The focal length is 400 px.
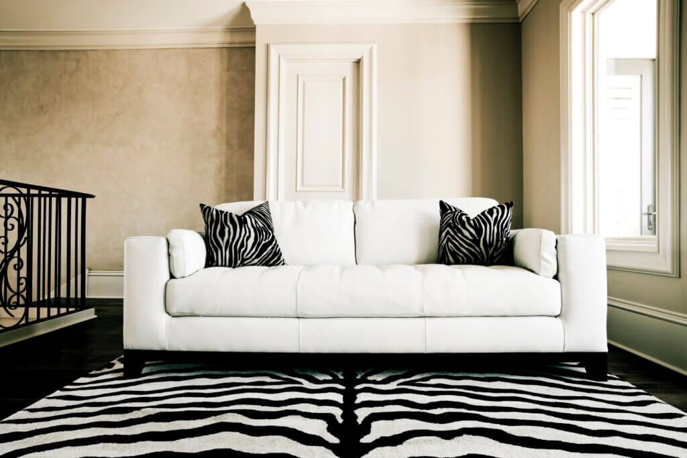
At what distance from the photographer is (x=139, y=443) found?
112 cm

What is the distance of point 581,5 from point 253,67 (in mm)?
2871

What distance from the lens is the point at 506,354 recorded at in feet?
5.32

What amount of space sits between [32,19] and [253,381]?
442cm

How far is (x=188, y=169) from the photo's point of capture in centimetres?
408

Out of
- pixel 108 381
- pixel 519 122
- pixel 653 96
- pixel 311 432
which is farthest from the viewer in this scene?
pixel 519 122

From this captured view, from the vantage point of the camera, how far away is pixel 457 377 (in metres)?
1.66

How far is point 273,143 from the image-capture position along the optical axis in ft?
11.8

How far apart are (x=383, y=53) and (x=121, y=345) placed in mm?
3057

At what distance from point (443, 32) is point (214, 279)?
3.11 m

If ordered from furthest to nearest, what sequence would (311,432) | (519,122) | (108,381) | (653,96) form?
(519,122), (653,96), (108,381), (311,432)

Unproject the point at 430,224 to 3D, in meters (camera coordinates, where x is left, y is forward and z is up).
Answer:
(-0.49, 2.26, 0.02)

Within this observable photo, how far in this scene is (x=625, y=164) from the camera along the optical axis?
2.57m

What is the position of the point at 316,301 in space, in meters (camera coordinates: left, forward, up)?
(0.11, 1.63, -0.30)

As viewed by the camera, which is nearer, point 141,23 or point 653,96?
point 653,96

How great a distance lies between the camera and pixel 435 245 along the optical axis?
223cm

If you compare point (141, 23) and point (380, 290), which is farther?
point (141, 23)

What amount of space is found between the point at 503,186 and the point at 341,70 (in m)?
1.79

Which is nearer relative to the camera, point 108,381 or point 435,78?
point 108,381

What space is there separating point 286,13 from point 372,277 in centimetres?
292

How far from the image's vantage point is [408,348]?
162cm

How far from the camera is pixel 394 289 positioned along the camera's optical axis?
1.63m

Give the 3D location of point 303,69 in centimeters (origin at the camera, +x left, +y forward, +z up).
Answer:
(36, 361, 144)
